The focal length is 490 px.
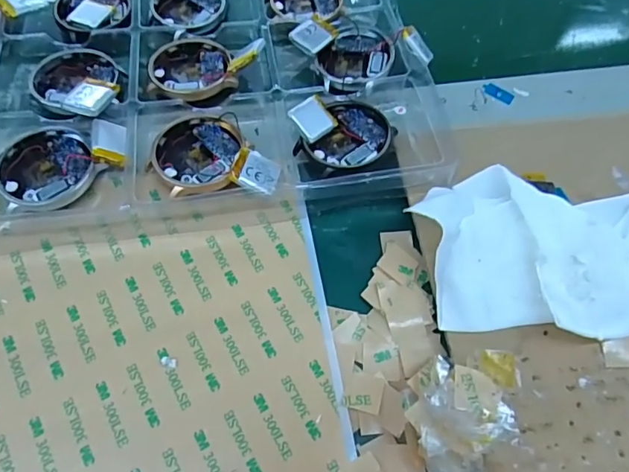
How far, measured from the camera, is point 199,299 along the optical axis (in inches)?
8.46

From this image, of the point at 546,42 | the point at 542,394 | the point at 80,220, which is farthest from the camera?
the point at 546,42

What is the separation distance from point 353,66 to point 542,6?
15.2 cm

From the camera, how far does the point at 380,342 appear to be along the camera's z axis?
21.4 centimetres

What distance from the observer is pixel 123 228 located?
226 millimetres

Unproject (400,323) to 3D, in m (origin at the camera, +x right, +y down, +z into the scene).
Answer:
(0.037, 0.038, 0.216)

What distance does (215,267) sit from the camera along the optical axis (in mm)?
221

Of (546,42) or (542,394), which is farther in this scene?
(546,42)

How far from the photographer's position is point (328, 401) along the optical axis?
0.201 meters

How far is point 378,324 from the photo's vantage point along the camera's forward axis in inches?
8.52

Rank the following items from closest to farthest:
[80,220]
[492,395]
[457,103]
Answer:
1. [492,395]
2. [80,220]
3. [457,103]

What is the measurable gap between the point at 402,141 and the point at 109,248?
15.0cm

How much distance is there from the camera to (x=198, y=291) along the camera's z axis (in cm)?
21.6

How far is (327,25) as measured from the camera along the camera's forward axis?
0.277 m

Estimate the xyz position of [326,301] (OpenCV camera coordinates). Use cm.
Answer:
(0.5, 2.9, 21.9)

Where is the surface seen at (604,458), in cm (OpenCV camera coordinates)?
(10.9, 8.4, 19.3)

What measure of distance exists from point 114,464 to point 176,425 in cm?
2.5

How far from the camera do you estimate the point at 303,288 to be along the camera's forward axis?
220mm

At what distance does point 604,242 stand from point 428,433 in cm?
11.8

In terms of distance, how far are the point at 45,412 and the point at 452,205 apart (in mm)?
186

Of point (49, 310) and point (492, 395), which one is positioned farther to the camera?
point (49, 310)

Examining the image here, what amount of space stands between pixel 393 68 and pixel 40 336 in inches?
8.46

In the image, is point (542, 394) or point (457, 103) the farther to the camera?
point (457, 103)
